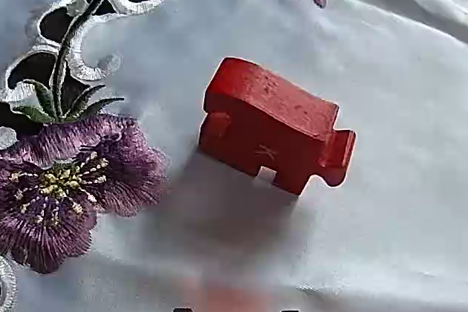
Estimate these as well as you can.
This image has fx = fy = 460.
1. Considering only the image's vertical axis, to reach the large purple embroidered flower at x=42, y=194, which way does the red wooden block at x=261, y=120 need to move?
down
2. Horizontally in the image, is the large purple embroidered flower on the left or the right of the red wooden block at x=261, y=120?
left
